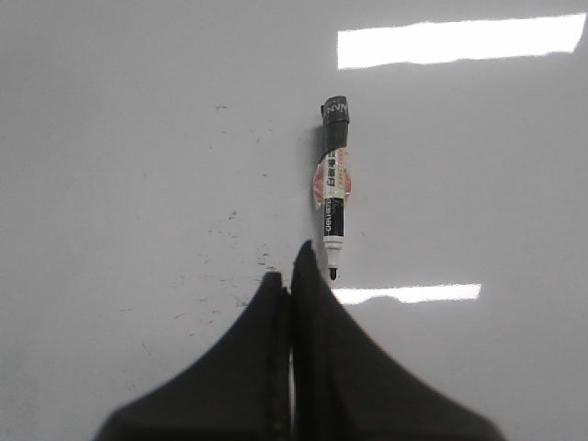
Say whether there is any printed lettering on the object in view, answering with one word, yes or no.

Yes

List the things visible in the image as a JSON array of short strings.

["black-and-white marker", "reddish round patch", "pale scuffed surface", "bright strips of light", "dark marks", "blurry dark pointed shape"]

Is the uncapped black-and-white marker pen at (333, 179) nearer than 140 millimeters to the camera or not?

no

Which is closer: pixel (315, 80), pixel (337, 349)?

Closer: pixel (337, 349)

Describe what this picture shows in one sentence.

A black-and-white marker with its dark tip exposed lies on a pale, scuffed surface with bright strips of light, above a blurry dark pointed shape at the bottom edge.

